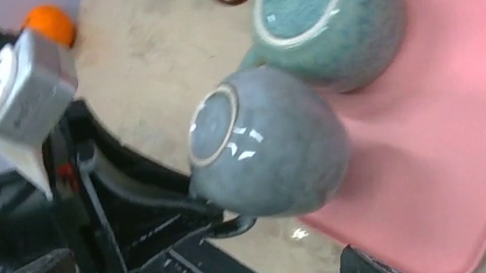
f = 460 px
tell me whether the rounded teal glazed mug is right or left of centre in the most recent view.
Right

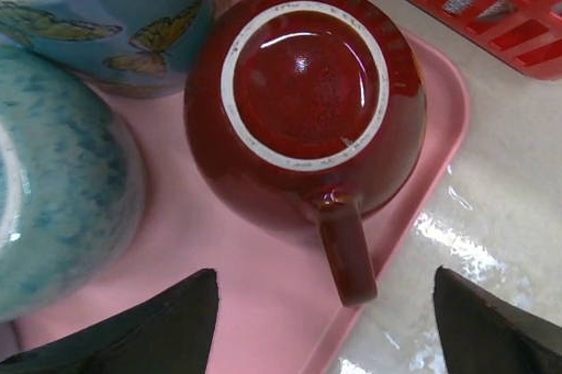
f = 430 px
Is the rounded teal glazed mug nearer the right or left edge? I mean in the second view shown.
Left

